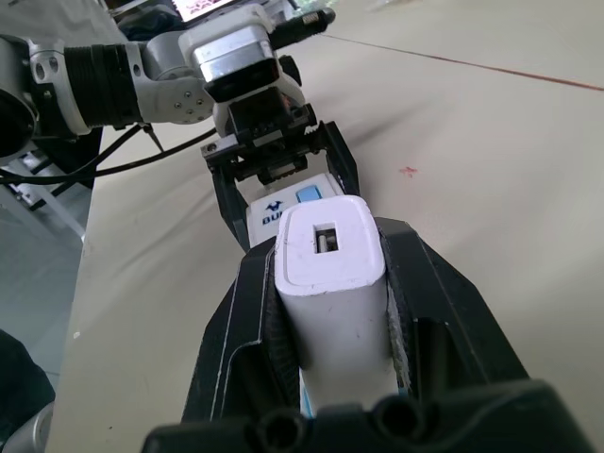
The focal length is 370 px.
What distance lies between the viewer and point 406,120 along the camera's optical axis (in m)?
0.286

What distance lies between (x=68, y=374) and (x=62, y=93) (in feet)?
0.609

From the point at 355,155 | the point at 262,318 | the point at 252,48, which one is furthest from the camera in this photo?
the point at 355,155

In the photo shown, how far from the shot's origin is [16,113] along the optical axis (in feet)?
0.810

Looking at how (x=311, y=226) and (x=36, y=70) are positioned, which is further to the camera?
(x=36, y=70)

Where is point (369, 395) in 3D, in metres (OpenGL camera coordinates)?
(0.017, -0.039, -0.086)

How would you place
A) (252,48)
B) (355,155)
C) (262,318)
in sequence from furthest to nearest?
(355,155) → (252,48) → (262,318)

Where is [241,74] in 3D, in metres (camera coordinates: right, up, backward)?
(-0.030, 0.080, -0.196)

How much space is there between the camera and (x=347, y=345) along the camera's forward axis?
0.075 m

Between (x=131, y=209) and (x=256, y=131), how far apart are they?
0.638ft

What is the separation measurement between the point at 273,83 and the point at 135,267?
173 millimetres

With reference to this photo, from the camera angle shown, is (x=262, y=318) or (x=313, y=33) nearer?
(x=262, y=318)

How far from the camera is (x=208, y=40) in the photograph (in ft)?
0.616

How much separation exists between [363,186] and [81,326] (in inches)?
8.47

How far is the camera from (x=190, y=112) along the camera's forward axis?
0.286 meters

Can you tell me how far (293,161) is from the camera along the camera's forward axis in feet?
0.843

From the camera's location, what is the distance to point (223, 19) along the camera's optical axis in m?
0.187

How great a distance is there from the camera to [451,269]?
2.72 inches

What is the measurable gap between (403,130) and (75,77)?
0.234 metres

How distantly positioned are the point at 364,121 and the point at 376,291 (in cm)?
25.5

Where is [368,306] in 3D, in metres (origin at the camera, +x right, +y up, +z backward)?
(0.013, -0.015, -0.071)

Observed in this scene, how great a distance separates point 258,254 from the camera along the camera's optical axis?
0.291 feet

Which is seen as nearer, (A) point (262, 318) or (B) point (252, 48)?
(A) point (262, 318)
